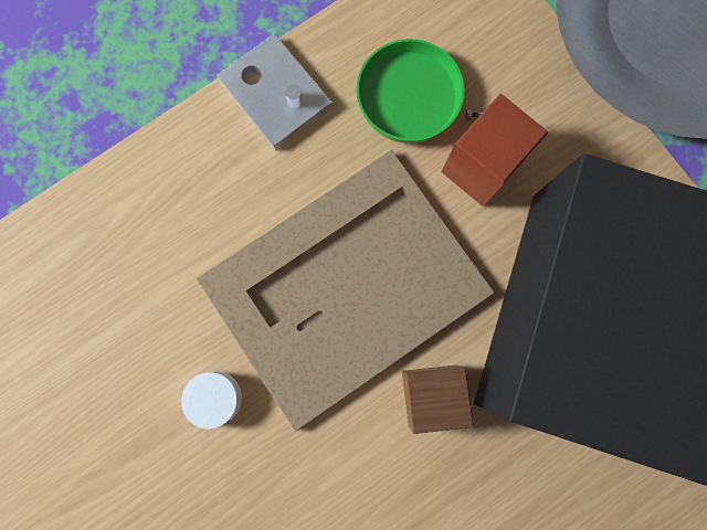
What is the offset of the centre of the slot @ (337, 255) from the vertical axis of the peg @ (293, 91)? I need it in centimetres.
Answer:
11 centimetres.
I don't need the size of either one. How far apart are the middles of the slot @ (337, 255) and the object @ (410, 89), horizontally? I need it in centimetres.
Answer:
12 centimetres.
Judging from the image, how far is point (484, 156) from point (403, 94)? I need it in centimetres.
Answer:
9 centimetres.
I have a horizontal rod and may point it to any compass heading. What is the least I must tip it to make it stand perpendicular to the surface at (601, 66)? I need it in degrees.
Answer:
75°.
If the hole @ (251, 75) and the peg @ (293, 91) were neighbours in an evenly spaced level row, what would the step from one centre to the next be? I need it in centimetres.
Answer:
3 centimetres.
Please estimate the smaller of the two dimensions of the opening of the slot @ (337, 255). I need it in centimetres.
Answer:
3 centimetres.
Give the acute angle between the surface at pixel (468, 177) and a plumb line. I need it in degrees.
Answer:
0°.
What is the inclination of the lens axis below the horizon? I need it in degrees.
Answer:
82°.
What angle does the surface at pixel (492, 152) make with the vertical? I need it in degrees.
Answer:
90°.
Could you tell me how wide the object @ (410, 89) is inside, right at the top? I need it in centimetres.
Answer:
7 centimetres.
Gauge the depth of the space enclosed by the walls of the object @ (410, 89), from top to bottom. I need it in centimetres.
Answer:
1 centimetre.
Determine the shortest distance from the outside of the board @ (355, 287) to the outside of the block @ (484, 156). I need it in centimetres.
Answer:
2 centimetres.
